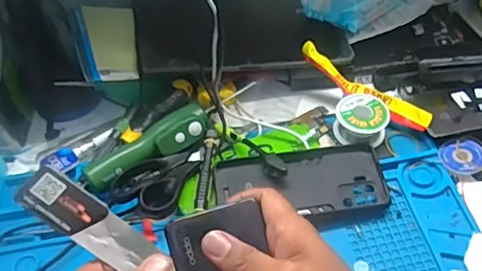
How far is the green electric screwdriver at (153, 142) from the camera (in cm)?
51.9
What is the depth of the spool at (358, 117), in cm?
52.7
